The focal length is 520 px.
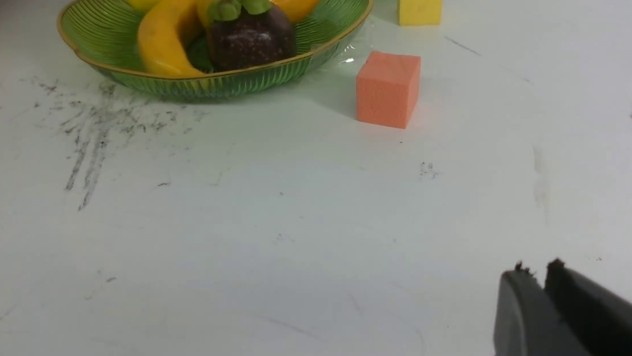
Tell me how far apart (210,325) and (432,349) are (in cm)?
10.3

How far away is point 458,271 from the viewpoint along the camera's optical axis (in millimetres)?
258

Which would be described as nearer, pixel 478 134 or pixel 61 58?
pixel 478 134

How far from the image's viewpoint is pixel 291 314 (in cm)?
24.8

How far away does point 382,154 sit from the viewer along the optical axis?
1.075 feet

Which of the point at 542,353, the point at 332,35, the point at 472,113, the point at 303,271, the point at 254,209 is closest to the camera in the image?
the point at 542,353

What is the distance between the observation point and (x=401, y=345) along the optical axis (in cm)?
23.1

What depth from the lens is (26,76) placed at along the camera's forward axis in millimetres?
427

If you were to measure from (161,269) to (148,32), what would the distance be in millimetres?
187

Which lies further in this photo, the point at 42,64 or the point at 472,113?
the point at 42,64

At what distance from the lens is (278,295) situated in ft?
0.84

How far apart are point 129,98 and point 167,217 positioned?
13.4cm

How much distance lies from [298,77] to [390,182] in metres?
0.13

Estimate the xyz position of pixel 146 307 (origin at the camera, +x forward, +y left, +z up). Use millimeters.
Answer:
(256, 83, -63)

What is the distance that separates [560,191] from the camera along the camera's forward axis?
0.29m

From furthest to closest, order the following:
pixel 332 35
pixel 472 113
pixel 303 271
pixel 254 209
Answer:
pixel 332 35 > pixel 472 113 > pixel 254 209 > pixel 303 271

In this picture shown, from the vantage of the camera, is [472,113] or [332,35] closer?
[472,113]

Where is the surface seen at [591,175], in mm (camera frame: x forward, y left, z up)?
(300, -162, 2)

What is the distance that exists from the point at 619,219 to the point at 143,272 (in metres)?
0.25

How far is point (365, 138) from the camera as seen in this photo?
341 mm

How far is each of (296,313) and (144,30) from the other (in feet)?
0.80

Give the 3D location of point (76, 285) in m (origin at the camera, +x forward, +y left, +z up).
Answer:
(0.269, 0.122, -0.055)

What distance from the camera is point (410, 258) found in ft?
0.87
